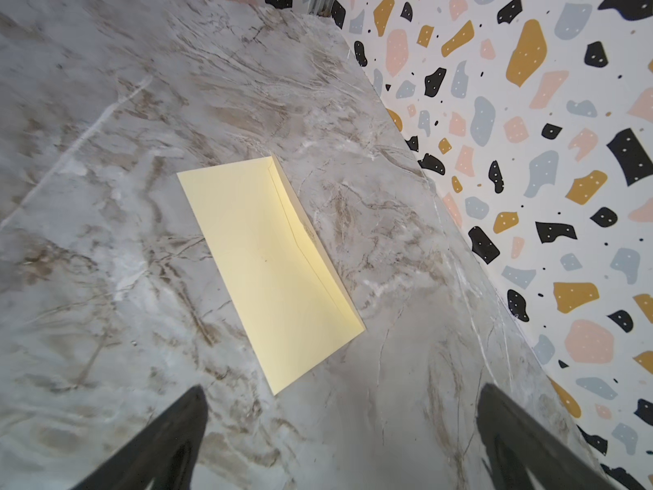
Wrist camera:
Test: the pale yellow envelope width greater than 70 millimeters? Yes.
Measure longest side of the pale yellow envelope. Roughly 219 millimeters.
How far away from the viewer does the pale yellow envelope sit? Roughly 272 millimeters.
